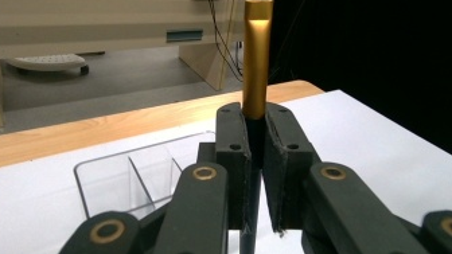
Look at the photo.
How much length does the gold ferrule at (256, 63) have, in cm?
3.9
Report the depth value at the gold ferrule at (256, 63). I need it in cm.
9.4
